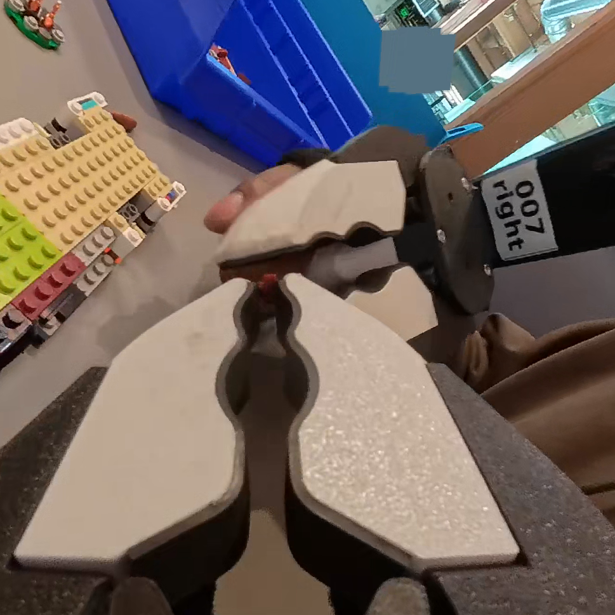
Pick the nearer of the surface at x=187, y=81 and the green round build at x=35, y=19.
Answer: the green round build at x=35, y=19
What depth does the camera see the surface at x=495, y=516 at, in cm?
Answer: 7cm
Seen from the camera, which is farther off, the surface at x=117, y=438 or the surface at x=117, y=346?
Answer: the surface at x=117, y=346
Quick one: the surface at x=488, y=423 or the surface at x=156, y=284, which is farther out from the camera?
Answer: the surface at x=156, y=284
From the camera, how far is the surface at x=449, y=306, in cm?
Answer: 22cm
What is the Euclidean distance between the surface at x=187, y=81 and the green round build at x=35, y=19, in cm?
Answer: 10cm
